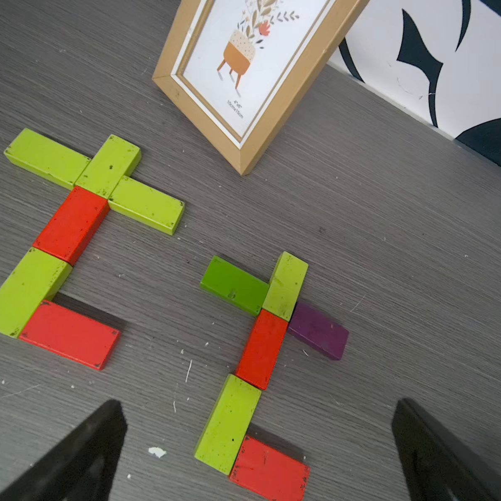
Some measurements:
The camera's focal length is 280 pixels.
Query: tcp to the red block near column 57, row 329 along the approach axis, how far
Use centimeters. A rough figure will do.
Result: around 10cm
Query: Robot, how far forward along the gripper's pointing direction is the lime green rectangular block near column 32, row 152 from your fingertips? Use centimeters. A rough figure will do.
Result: around 19cm
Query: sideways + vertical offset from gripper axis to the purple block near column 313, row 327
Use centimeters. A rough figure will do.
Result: 4cm right; 9cm down
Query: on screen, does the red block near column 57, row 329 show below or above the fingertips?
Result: above
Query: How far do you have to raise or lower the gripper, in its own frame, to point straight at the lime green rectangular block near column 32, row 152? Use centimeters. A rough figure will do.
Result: 5cm up
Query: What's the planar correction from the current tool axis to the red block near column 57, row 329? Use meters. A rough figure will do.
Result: 0.16m left; 0.05m down
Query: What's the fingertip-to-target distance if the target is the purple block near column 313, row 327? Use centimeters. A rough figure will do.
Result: around 18cm
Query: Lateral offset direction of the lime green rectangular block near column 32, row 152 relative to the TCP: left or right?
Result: left
